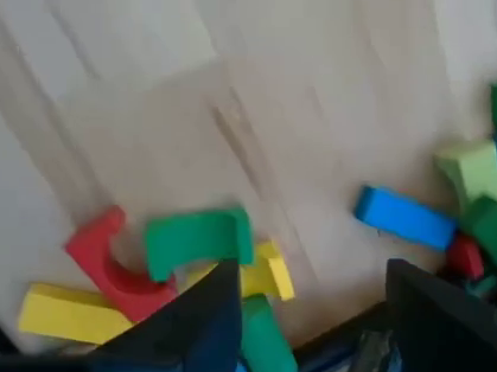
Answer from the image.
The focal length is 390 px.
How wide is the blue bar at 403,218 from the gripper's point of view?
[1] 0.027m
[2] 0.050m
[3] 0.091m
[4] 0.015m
1
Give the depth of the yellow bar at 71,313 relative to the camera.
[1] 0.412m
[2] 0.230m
2
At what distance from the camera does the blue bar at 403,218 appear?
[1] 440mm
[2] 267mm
2
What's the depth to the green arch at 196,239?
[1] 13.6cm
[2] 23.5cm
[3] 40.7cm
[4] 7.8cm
2
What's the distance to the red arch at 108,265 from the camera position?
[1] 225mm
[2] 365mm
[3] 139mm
1
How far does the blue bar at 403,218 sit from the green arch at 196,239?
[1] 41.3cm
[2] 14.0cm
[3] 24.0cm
2
